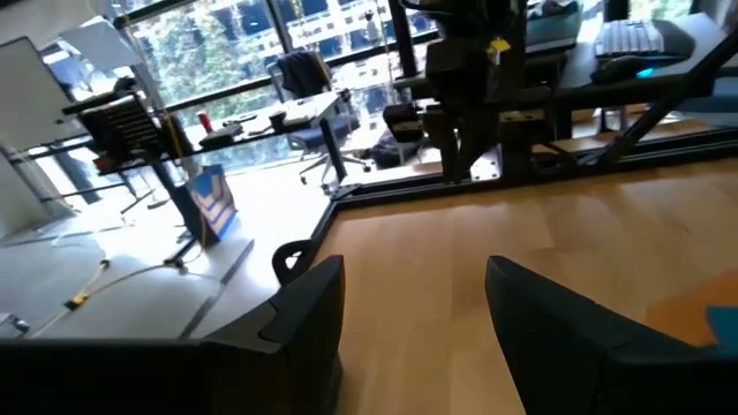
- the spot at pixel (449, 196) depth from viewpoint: 71.6 centimetres.
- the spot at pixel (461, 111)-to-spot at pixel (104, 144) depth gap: 186.7 centimetres.
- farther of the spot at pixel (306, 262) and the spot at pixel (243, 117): The spot at pixel (243, 117).
